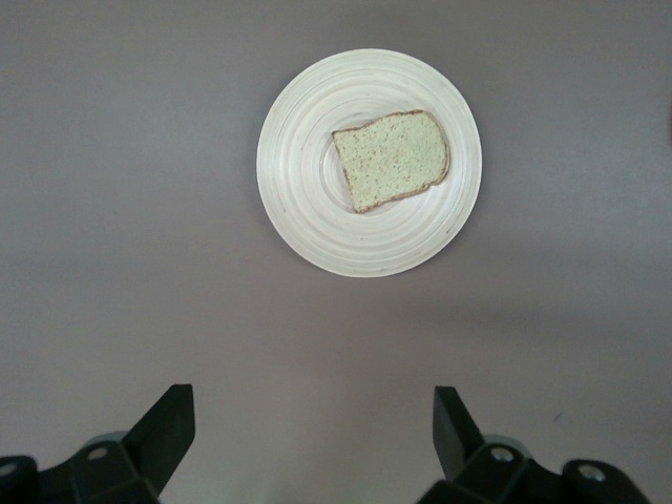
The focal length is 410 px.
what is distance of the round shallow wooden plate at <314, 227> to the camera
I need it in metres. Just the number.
0.584
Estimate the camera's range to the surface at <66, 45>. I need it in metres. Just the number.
0.580
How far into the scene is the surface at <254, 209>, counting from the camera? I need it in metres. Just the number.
0.607
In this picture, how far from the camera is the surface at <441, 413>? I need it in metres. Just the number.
0.138
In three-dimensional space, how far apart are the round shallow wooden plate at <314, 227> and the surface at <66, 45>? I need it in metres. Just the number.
0.442
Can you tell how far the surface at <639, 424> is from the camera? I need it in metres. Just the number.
0.619
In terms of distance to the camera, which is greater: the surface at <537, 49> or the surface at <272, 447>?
surface at <272, 447>
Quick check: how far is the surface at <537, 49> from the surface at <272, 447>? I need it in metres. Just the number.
0.714
